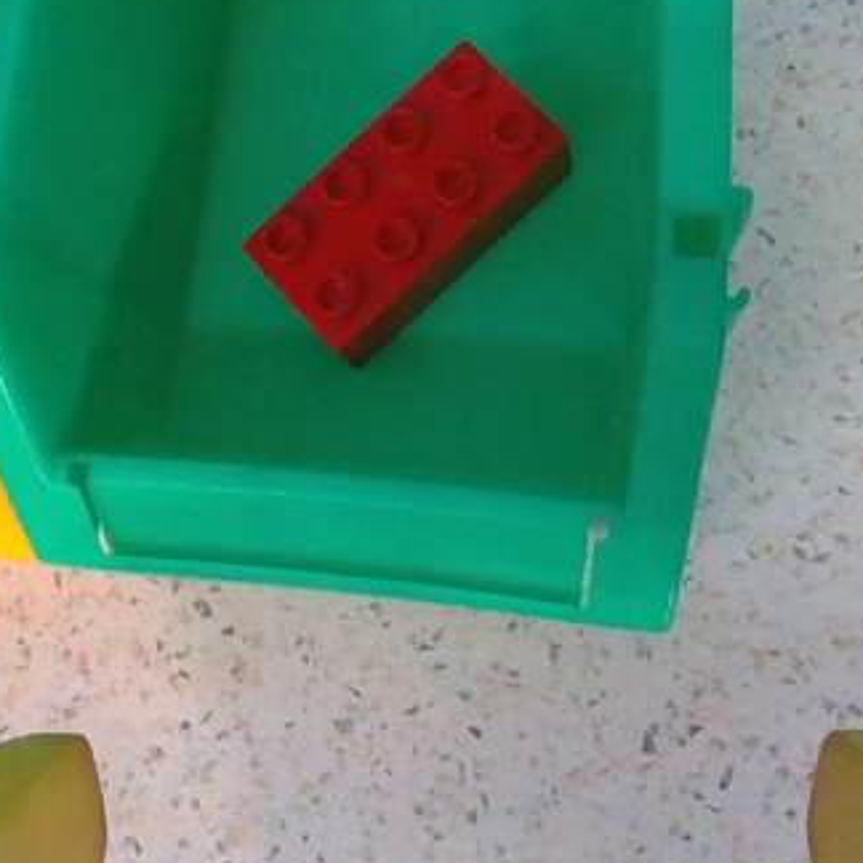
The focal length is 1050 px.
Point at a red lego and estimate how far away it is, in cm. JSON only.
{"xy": [448, 169], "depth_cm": 20.9}
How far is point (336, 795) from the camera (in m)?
0.217
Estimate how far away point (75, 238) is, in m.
0.189
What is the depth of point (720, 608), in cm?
21.0
